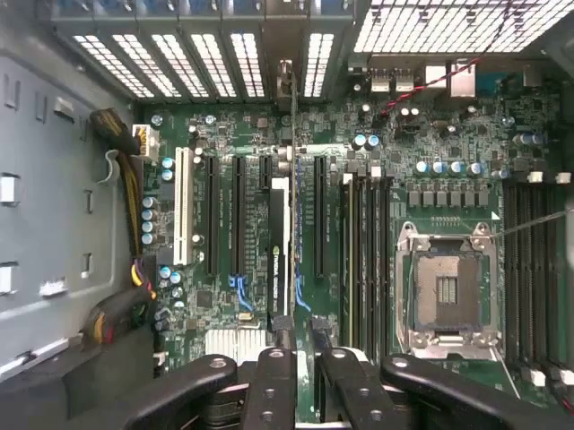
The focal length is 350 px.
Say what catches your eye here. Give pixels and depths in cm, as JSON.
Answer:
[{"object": "CPU socket", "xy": [444, 286], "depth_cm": 26.3}, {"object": "gpu", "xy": [280, 233], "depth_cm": 19.8}]

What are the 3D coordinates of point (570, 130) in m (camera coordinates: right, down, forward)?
(0.213, -0.067, 0.261)

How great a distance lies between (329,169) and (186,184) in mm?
106

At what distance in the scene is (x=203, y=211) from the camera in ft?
0.871

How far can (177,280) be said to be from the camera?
258 mm

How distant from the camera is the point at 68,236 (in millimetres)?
192

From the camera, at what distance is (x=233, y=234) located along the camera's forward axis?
26.2 cm

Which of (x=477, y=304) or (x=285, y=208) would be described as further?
(x=477, y=304)

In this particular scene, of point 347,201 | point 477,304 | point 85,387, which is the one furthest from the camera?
point 477,304

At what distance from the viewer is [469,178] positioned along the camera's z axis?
0.266 m

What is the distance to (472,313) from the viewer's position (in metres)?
0.261

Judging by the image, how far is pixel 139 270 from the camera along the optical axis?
23.6cm

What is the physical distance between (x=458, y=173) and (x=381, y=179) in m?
0.061

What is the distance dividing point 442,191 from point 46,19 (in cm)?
26.3

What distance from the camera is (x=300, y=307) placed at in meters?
0.263

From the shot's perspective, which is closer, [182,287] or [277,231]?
[277,231]

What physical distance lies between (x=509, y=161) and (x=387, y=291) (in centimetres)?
13.7

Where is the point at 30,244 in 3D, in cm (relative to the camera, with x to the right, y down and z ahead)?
(-11.9, 1.2, 16.3)
